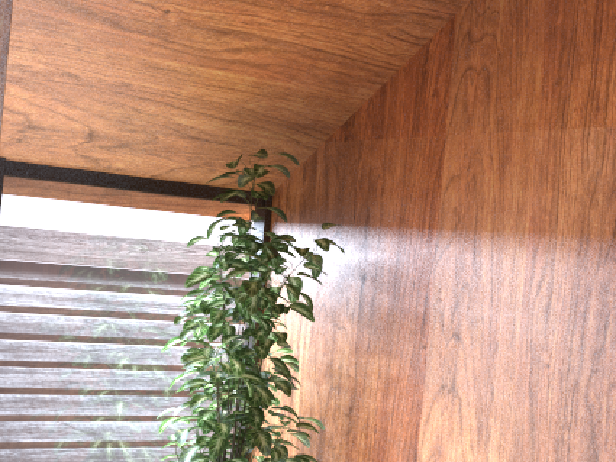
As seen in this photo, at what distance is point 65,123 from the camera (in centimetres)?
448

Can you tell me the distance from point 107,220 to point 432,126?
129 cm

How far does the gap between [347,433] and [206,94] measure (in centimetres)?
134

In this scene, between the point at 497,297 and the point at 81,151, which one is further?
the point at 81,151

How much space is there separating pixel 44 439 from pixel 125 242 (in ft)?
2.61

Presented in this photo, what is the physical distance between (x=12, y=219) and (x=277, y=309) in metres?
1.01

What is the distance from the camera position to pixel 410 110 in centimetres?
459

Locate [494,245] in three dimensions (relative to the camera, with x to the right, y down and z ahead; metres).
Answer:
(0.61, 0.05, 4.18)

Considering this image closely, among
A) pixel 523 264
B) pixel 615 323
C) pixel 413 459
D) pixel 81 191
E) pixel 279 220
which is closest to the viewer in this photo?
pixel 615 323

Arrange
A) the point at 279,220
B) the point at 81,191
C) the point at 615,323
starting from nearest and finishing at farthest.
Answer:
the point at 615,323
the point at 81,191
the point at 279,220

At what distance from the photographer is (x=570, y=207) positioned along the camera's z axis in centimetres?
393

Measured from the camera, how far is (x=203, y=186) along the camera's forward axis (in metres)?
5.08

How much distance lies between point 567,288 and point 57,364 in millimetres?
1943

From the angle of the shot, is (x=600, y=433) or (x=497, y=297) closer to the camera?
(x=600, y=433)

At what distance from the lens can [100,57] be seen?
419cm

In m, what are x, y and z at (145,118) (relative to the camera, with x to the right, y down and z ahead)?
(-0.58, -0.40, 4.57)

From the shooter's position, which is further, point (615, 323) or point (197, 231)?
point (197, 231)

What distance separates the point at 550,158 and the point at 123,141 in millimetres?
1568

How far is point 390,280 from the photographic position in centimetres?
460

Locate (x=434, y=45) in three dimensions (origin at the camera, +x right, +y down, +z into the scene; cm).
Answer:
(44, -65, 452)

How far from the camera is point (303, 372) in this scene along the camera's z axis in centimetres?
498

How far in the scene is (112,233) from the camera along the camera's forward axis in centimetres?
487

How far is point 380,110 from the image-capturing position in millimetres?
4734
